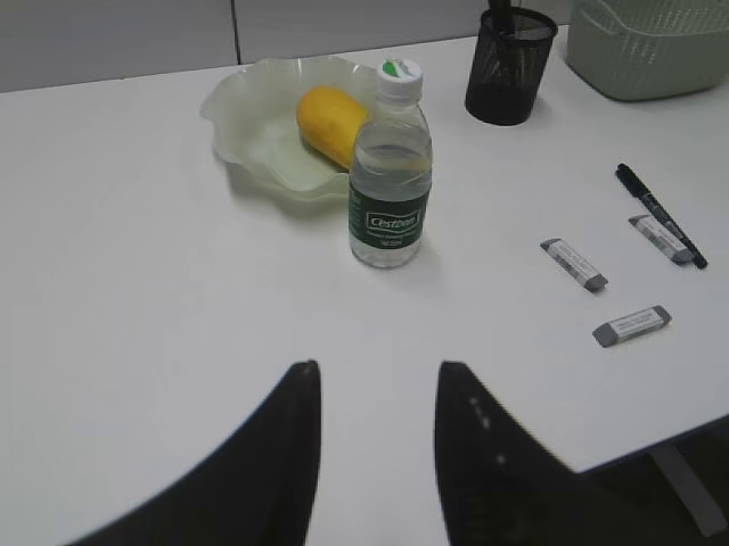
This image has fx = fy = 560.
Rotating the image by a half turn, which half holds the plate at (248, 108), right or left?
Right.
Which half of the photo should I crop off to keep the part of the plate at (248, 108), left or right?
Right.
